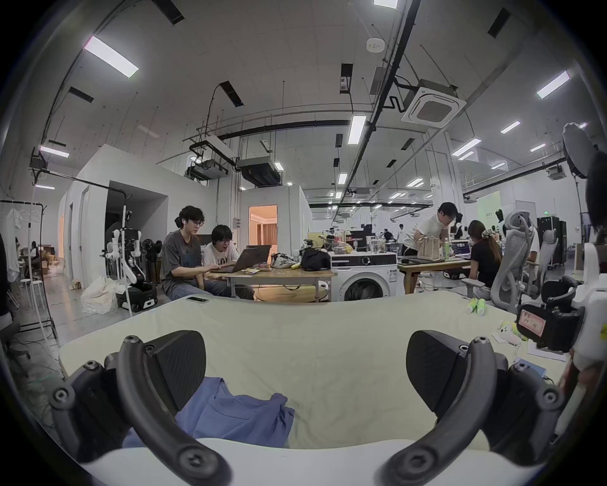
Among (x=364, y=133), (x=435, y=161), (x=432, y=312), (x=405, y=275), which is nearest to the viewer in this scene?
(x=432, y=312)

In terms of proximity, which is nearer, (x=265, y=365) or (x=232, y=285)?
(x=265, y=365)

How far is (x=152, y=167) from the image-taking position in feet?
10.860

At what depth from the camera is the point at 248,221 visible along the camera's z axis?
658.3 cm

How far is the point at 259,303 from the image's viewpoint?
3.700 feet

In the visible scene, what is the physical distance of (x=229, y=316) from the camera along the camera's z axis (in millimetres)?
863

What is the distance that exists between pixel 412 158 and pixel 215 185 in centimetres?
788.7

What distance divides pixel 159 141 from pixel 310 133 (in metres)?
6.074

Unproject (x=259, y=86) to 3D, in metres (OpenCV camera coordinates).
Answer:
(-1.245, -4.358, 3.661)

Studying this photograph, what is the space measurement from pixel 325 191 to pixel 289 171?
2049 millimetres

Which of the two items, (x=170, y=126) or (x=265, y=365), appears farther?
(x=170, y=126)

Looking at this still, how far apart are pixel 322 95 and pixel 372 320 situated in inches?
227.91

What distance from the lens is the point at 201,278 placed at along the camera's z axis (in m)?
1.468

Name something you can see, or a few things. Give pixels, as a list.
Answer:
- crumpled blue short-sleeved cotton shirt (230, 416)

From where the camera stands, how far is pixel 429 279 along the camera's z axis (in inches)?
139.45

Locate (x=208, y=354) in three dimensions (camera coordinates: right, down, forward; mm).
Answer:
(-331, 387, 495)

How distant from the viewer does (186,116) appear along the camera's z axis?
4.155 m

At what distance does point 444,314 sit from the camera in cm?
70.6
